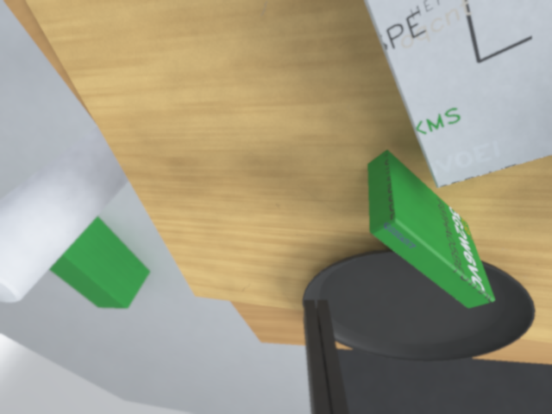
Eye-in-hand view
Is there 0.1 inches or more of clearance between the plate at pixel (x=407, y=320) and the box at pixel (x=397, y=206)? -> Yes.
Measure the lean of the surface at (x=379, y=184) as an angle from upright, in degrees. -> 0
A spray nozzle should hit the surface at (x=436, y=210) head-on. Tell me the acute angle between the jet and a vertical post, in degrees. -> 90
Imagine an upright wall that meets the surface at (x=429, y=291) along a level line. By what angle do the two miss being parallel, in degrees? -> 90
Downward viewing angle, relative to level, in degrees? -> 45
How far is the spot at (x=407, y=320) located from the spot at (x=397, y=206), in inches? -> 6.0
